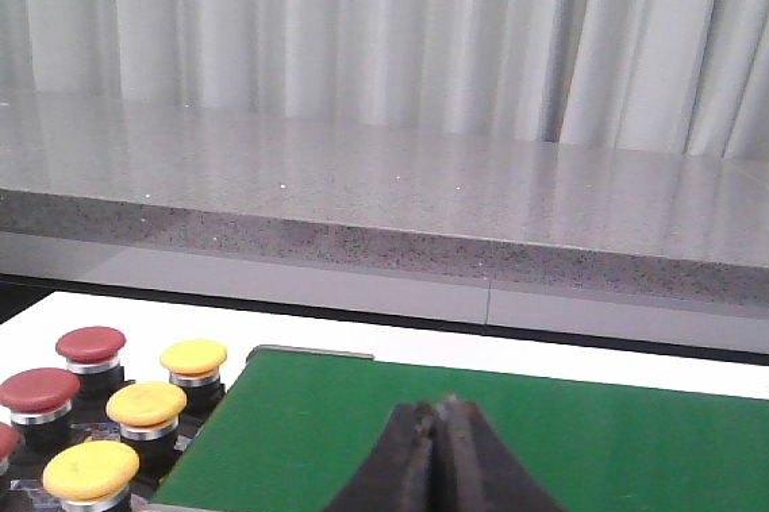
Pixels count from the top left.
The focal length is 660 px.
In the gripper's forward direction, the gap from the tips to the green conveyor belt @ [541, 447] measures 0.202 meters.
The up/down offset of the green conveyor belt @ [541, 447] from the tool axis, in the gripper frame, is 0.125 meters down.
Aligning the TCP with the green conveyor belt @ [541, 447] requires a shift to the right.
